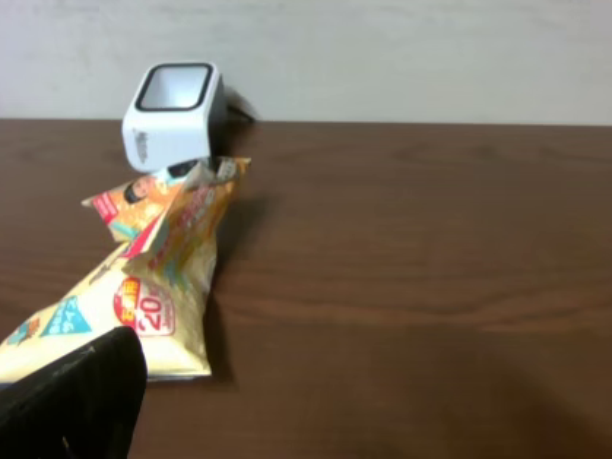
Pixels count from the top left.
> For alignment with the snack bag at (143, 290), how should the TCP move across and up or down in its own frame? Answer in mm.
left by 130 millimetres and down by 87 millimetres
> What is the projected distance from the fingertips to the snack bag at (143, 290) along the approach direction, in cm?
14.4 centimetres
